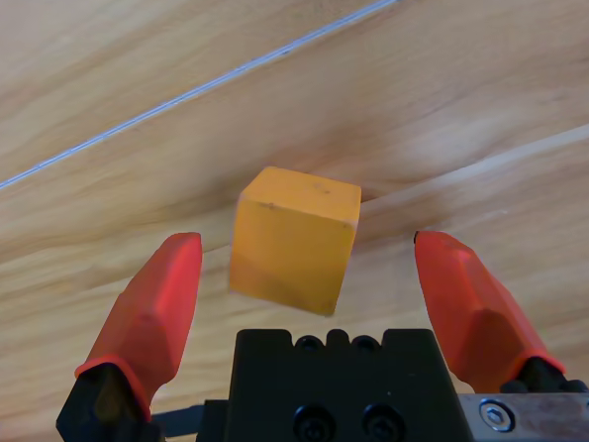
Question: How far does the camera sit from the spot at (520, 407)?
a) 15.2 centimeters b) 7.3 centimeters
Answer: b

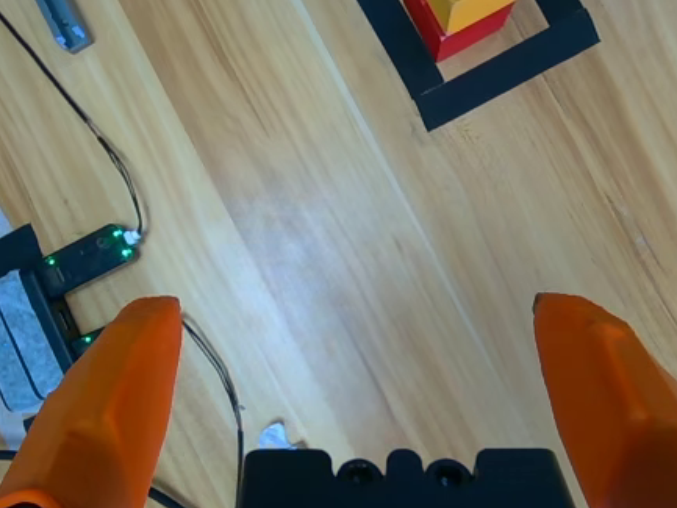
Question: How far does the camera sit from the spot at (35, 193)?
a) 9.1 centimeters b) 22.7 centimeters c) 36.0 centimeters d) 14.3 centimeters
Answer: c

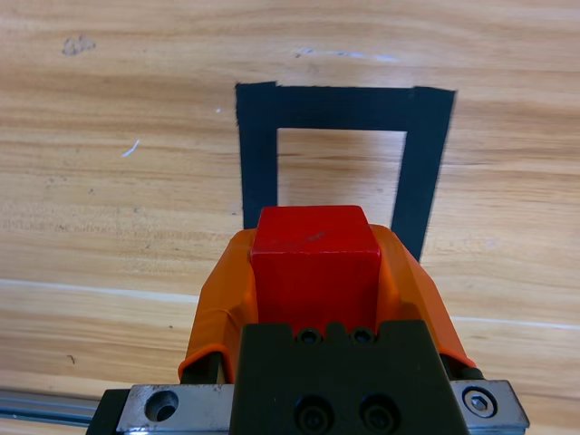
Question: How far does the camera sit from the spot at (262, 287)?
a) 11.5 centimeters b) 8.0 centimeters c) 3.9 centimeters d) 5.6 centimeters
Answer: a

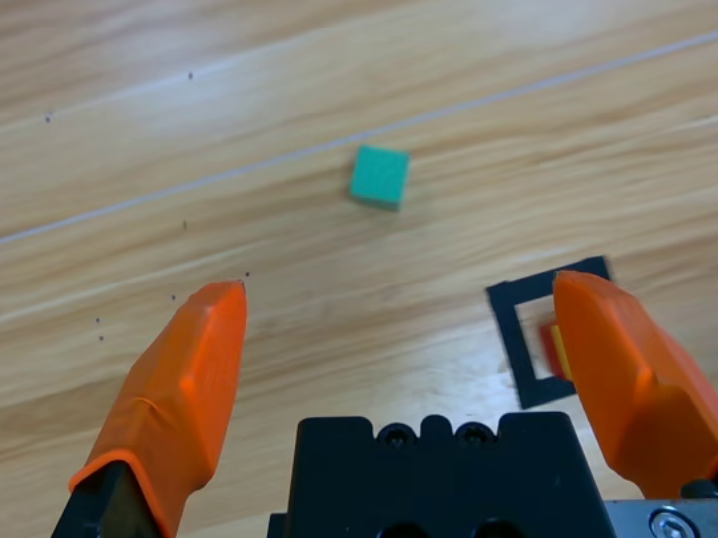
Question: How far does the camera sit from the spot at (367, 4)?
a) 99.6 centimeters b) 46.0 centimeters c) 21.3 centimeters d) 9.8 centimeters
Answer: b

